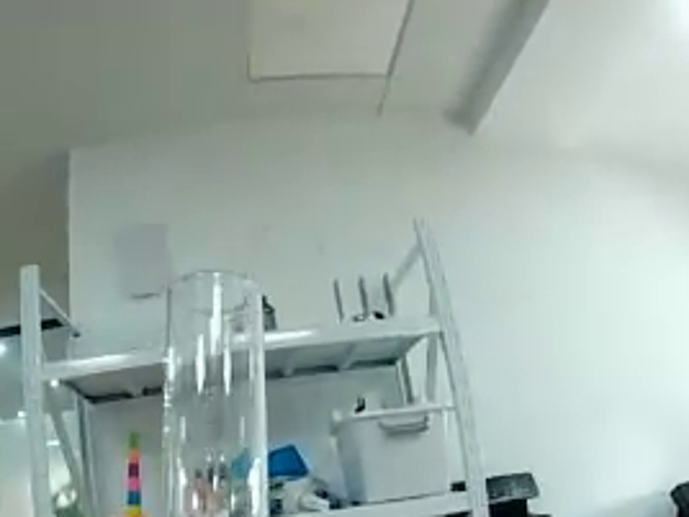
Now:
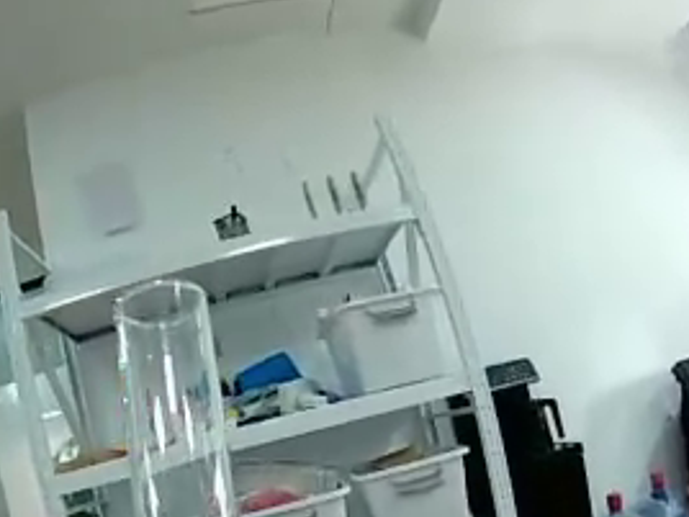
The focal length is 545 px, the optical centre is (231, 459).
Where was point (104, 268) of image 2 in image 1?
[126, 333]
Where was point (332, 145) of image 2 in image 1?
[368, 235]
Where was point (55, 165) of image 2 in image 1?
[92, 217]
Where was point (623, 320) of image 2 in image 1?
[630, 439]
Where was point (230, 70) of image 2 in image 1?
[277, 143]
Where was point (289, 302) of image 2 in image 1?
[305, 391]
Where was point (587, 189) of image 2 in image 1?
[612, 303]
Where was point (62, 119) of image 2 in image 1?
[105, 169]
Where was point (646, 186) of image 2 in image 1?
[671, 304]
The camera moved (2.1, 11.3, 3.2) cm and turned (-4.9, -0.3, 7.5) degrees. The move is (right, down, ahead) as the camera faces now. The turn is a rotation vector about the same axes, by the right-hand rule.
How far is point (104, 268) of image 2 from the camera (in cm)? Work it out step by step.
In image 1: (126, 333)
Lens distortion: too large to triangulate
Depth ≈ 180.8 cm
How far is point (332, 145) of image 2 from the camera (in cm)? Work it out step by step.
In image 1: (368, 235)
Lens distortion: too large to triangulate
Depth ≈ 175.4 cm
